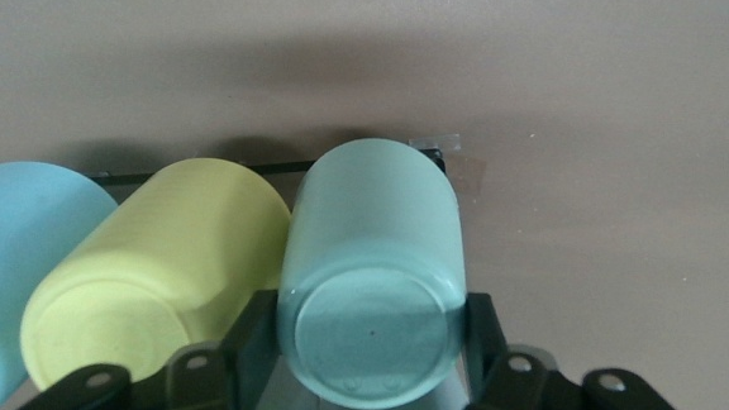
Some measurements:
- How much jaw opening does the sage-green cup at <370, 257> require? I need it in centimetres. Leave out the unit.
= 5.5
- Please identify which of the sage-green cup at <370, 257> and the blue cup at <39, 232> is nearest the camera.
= sage-green cup
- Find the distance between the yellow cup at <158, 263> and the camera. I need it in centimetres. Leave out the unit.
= 14.2
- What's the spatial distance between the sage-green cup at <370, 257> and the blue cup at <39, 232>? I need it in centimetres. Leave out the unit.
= 12.1
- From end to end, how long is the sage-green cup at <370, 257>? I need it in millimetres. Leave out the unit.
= 98
